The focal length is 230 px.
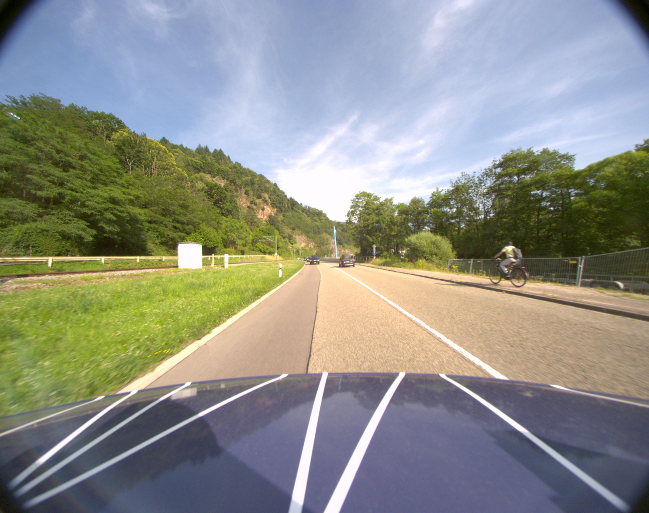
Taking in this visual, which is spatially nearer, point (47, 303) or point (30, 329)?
point (30, 329)

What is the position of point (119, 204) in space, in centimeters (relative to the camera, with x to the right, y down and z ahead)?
(-2111, -560, 2329)

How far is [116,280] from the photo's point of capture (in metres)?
12.9

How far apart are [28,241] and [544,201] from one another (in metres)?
45.6

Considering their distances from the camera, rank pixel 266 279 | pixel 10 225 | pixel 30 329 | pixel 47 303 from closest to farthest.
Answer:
pixel 30 329 < pixel 47 303 < pixel 266 279 < pixel 10 225

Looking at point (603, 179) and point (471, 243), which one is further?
point (471, 243)

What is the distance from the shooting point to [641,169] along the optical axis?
1587cm

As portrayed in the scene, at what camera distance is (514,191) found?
23.2 m

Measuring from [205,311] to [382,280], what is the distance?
1097 cm

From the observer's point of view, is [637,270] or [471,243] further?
[471,243]

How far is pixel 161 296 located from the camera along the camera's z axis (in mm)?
8109

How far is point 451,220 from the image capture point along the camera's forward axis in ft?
115

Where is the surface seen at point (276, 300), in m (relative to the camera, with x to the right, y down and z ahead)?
(-1.94, 1.64, 9.05)

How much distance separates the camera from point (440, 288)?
34.0 ft

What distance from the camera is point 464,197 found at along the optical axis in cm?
3445

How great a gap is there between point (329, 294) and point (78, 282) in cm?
1240

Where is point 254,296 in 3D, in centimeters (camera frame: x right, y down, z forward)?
(-278, 144, 889)

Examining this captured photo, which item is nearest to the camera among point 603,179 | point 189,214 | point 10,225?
point 603,179

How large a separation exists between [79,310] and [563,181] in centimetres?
3388

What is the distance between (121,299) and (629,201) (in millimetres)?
29595

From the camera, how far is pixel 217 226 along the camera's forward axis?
230 ft

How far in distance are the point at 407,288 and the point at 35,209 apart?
30412 millimetres

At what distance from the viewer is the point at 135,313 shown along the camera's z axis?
235 inches
